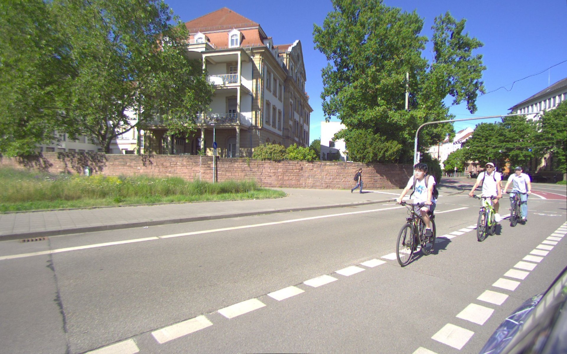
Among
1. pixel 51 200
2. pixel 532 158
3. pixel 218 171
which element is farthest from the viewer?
pixel 532 158

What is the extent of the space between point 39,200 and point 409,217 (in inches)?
476

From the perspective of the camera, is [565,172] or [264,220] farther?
[565,172]

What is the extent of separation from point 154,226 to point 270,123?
106ft

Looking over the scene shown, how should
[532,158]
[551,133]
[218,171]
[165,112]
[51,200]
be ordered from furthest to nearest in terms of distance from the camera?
[532,158] > [551,133] > [165,112] > [218,171] > [51,200]

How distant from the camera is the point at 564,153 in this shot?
50.9m

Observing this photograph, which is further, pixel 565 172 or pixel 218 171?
pixel 565 172

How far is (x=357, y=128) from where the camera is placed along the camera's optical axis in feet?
89.4

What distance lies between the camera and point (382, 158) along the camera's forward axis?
25328 mm

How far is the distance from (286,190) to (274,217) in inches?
400

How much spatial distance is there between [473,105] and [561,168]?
152 feet

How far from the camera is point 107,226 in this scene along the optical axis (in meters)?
7.72

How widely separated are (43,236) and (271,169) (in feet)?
56.8

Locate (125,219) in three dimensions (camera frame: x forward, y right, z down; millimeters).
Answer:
(8383, -4396, 1259)

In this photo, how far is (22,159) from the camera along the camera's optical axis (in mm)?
28896

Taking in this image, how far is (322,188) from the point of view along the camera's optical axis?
24106 mm

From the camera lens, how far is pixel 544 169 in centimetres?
6741

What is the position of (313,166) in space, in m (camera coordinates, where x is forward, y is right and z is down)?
(23.93, 2.75, -0.54)

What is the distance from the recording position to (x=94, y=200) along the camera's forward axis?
1056 centimetres

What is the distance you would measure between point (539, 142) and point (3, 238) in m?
73.3

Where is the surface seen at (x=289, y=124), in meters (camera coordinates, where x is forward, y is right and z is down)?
(47.35, 1.59, -7.71)

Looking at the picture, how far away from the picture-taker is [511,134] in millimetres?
64914

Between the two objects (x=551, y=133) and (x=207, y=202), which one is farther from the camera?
(x=551, y=133)
